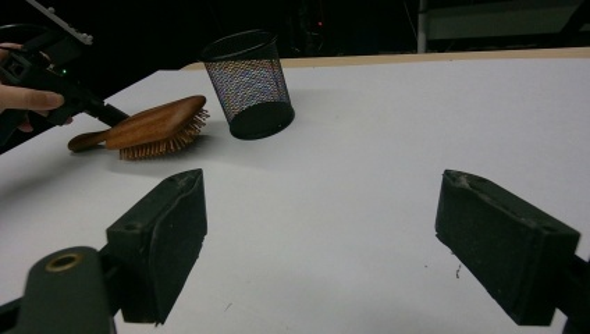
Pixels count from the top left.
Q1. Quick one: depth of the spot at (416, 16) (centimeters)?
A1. 155.7 centimeters

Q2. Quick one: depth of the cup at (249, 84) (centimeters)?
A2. 30.8 centimeters

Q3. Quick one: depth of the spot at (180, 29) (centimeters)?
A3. 145.5 centimeters

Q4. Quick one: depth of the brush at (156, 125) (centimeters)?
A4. 34.1 centimeters

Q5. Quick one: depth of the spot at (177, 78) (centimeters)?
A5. 60.3 centimeters

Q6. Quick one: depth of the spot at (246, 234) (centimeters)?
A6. 23.7 centimeters

